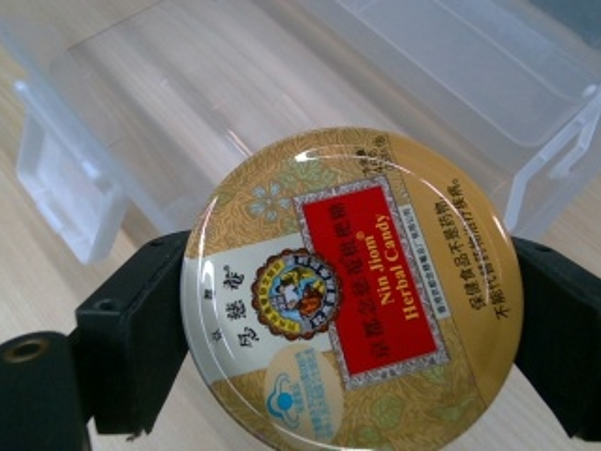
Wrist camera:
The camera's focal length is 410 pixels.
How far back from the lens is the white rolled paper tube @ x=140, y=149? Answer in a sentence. I don't see any white rolled paper tube in this image.
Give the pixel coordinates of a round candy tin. x=354, y=295
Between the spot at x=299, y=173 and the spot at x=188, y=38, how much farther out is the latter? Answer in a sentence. From the viewpoint, the spot at x=188, y=38 is farther than the spot at x=299, y=173 by approximately 24.2 cm.
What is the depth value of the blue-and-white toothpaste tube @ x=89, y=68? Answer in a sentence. I can't find the blue-and-white toothpaste tube in this picture.
